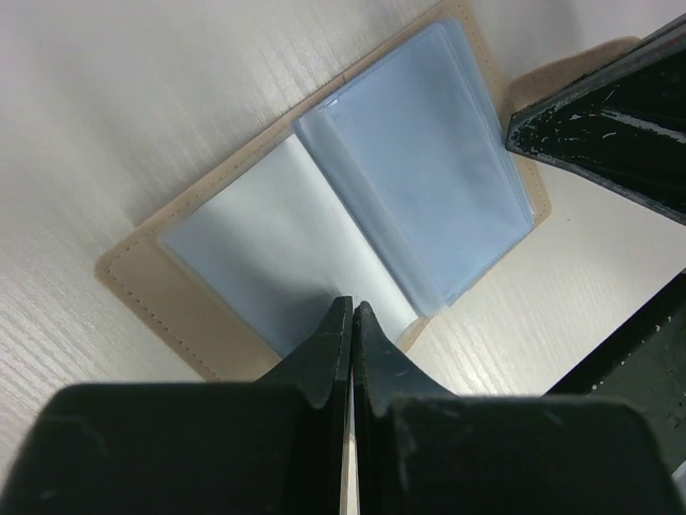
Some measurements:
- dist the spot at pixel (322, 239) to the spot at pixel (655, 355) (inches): 9.1
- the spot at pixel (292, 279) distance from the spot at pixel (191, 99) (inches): 2.7
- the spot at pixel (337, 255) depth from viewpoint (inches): 6.1
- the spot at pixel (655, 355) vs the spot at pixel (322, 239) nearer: spot at pixel (322, 239)
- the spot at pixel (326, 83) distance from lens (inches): 5.7
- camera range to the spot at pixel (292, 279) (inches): 5.9
